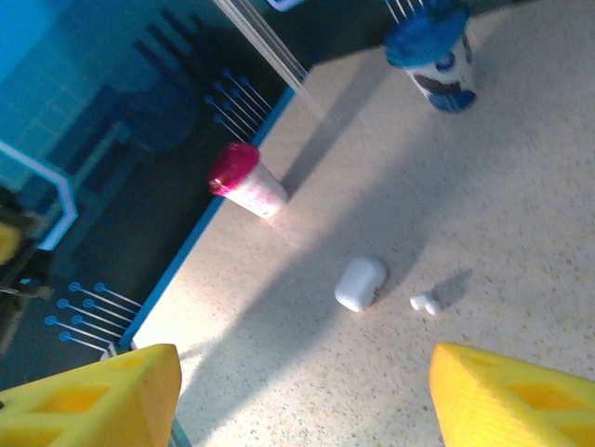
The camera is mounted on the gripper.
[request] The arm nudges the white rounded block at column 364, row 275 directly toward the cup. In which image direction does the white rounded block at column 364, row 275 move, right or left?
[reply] Left
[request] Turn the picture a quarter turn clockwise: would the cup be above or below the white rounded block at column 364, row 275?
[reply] Above
